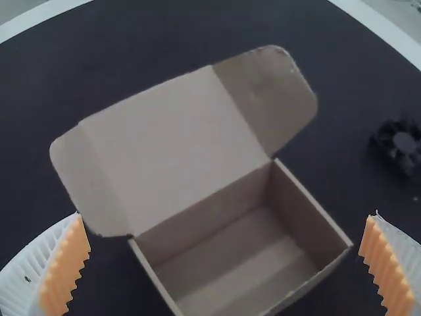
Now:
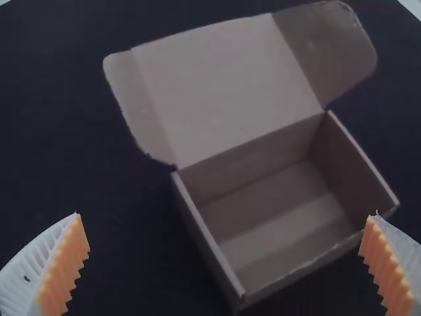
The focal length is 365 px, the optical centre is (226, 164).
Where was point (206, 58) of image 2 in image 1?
[150, 123]
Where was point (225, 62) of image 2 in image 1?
[169, 126]
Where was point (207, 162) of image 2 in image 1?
[161, 226]
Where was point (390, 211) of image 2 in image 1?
[343, 253]
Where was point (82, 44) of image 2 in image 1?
[42, 106]
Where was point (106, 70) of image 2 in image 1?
[53, 158]
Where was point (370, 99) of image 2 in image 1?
[326, 131]
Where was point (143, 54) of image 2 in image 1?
[91, 126]
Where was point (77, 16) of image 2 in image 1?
[36, 75]
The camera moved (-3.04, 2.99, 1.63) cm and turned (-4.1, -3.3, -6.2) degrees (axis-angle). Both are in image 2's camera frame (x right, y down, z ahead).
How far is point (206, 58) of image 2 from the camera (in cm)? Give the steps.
Match in image 1: (150, 123)
Lens distortion: too large to triangulate
Depth ~ 34.1 cm
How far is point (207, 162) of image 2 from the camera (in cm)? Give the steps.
Match in image 1: (161, 226)
Lens distortion: small
Corrected for the turn = (161, 226) rotated by (4.1, 3.3, 6.2) degrees = (178, 193)
Parallax in y = 193 - 162 = 31 px
Pixels from centre = 193 - 164 = 29 px
Depth = (focal length * move down - pixels from centre * move ahead) / parallax = (365 * 2.99 - 29 * 1.63) / 31 = (1091.35 - 47.27) / 31 = 1044.08 / 31 = 33.7 cm
